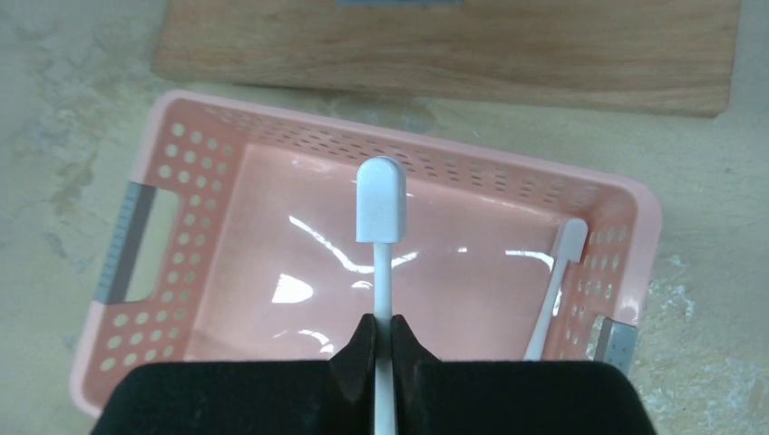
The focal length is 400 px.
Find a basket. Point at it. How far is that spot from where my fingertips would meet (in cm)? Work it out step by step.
Where the fingertips would meet: at (385, 319), depth ≈ 14.6 cm
Basket: at (260, 296), depth ≈ 30.9 cm
Forward = object depth - fingertip depth = 30.9 - 14.6 = 16.3 cm
Right of the fingertips ≈ -10.1 cm
Down from the fingertips ≈ 2.3 cm
Distance = √(forward² + right² + down²) = √(16.3² + (-10.1)² + 2.3²) = 19.3 cm
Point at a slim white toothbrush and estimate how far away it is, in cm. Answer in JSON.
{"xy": [380, 194], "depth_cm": 11.7}
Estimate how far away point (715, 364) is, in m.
0.230
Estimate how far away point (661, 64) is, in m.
0.246
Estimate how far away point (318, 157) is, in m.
0.307
